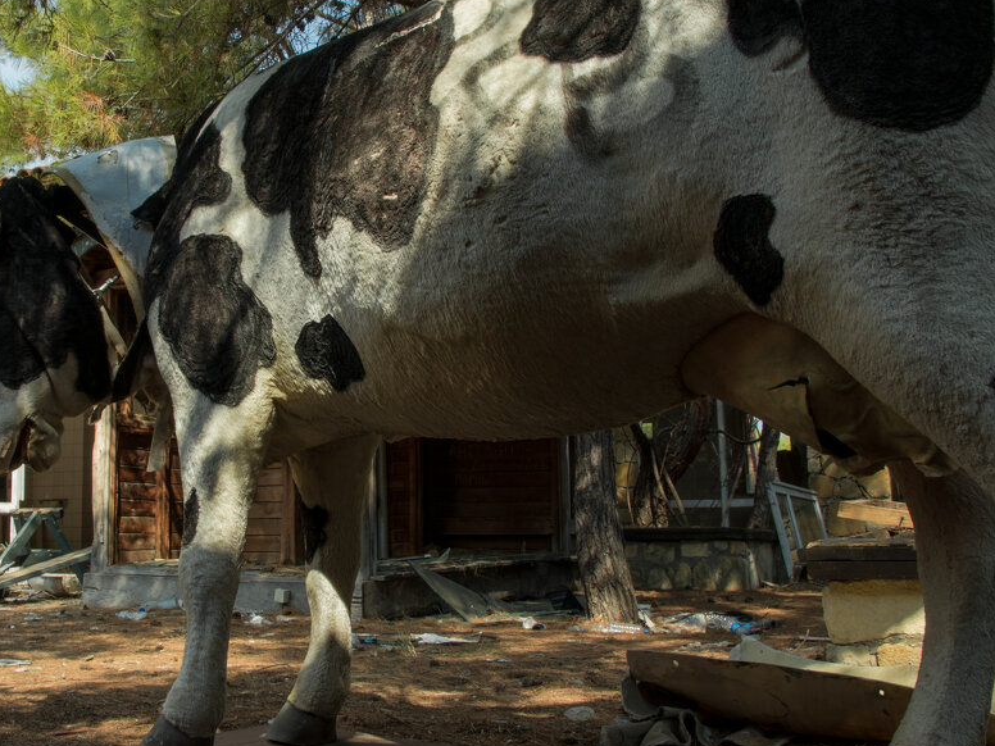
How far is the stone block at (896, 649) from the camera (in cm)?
441.8
